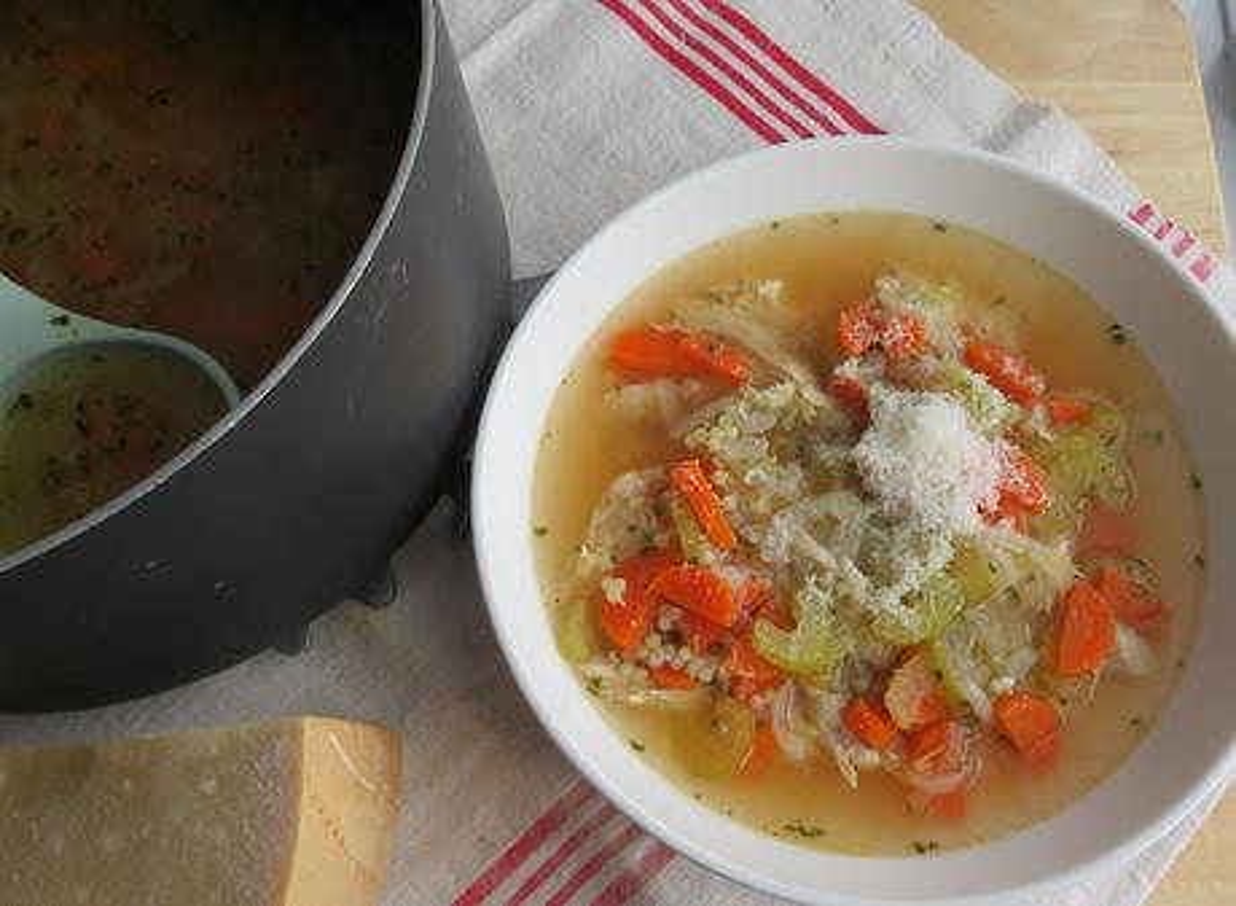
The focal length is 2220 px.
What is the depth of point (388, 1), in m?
0.52
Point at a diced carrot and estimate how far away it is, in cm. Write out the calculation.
Pixel: (675, 356)
Edge pixels: (611, 350), (748, 364)
Span in pixels = sqrt((748 - 611)**2 + (364 - 350)**2) = 138 px
Real span ~ 3.3 cm
Depth = focal length * real span / span in pixels = 2220 * 3.3 / 138 = 53.1 cm
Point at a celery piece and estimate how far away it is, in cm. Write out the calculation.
Pixel: (804, 635)
Edge pixels: (783, 668), (828, 595)
Span in pixels = sqrt((828 - 783)**2 + (668 - 595)**2) = 86 px
Real span ~ 1.9 cm
Depth = focal length * real span / span in pixels = 2220 * 1.9 / 86 = 49.0 cm
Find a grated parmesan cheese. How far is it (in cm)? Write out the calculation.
Pixel: (928, 461)
Edge pixels: (871, 388), (982, 525)
Span in pixels = sqrt((982 - 871)**2 + (525 - 388)**2) = 176 px
Real span ~ 3.9 cm
Depth = focal length * real span / span in pixels = 2220 * 3.9 / 176 = 49.2 cm
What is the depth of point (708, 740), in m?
0.49
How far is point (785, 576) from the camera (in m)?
0.50
